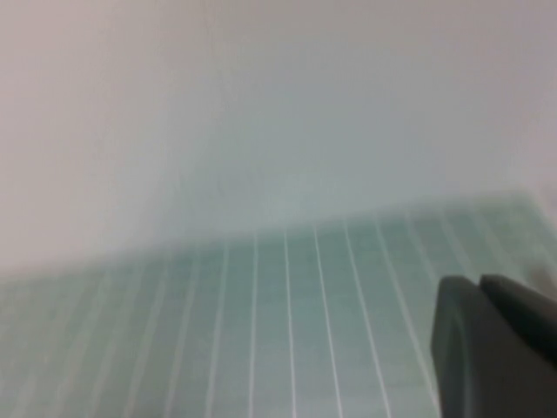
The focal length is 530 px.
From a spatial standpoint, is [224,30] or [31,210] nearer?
[224,30]

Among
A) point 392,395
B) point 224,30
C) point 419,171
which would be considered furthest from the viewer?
point 419,171

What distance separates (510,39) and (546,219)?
0.274 m

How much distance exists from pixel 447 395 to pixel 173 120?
0.706 metres

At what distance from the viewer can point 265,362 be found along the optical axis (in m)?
0.669

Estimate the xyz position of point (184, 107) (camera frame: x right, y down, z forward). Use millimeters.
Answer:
(-132, -161, 757)

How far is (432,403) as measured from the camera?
574 mm

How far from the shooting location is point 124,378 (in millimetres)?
697

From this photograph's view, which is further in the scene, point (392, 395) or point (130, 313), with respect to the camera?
point (130, 313)

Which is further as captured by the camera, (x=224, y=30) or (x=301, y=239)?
(x=301, y=239)

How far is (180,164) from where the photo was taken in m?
0.809

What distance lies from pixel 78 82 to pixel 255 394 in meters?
0.481

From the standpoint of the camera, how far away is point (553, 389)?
7.3 cm

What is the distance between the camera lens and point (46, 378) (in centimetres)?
72.7

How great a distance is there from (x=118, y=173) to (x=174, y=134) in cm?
11.4

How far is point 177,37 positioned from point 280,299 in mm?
386

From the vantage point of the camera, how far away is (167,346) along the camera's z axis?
0.730 metres

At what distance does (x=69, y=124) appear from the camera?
0.770 meters

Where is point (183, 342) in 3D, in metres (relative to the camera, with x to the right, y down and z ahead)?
(-0.129, 0.169, 0.729)

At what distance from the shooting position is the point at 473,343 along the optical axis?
8.8 cm

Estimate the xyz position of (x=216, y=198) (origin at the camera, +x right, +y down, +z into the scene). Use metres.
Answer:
(-0.097, -0.034, 0.845)

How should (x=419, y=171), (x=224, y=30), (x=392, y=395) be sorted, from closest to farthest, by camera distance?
(x=392, y=395)
(x=224, y=30)
(x=419, y=171)

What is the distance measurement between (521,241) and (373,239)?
0.212m
